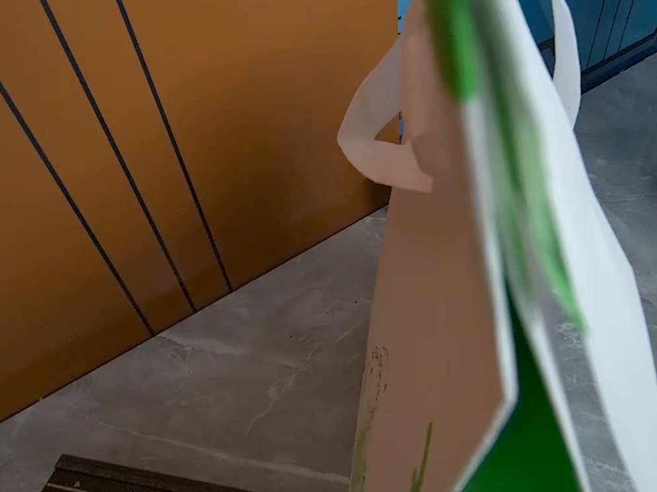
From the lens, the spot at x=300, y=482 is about 27 centimeters away.
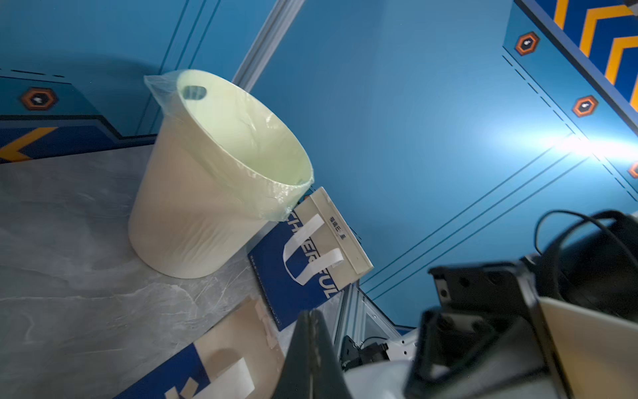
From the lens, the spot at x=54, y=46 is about 34 centimeters away.
